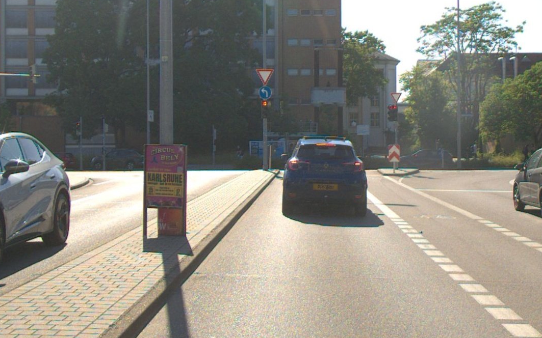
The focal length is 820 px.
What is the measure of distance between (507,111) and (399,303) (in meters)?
63.5

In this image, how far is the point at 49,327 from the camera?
20.6ft

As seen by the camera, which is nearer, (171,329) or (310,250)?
(171,329)

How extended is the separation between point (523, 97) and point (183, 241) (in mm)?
58963

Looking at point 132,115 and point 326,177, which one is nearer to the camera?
point 326,177

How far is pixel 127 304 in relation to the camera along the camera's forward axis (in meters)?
7.09

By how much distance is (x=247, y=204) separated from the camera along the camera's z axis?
1799cm

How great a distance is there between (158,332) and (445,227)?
9258 mm

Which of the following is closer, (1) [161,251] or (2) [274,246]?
(1) [161,251]

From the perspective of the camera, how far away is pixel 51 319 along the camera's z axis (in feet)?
21.6

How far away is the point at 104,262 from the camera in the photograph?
9595 mm

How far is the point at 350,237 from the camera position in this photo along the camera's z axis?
13.3m

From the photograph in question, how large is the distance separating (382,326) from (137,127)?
7054cm

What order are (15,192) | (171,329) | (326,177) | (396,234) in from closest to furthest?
(171,329) < (15,192) < (396,234) < (326,177)

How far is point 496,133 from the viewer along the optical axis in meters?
69.3

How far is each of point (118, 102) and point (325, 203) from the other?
5928cm

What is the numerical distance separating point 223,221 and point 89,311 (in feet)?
24.5

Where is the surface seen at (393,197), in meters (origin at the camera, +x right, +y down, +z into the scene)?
(3.43, 0.76, 23.01)

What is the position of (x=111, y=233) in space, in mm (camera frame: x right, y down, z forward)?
(-2565, 994, 13542)

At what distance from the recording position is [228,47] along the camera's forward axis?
77.9 meters

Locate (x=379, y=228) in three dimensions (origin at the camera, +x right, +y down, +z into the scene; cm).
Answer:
(195, 103, 1476)

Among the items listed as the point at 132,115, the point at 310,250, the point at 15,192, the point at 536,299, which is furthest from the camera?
the point at 132,115

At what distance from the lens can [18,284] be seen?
29.0ft
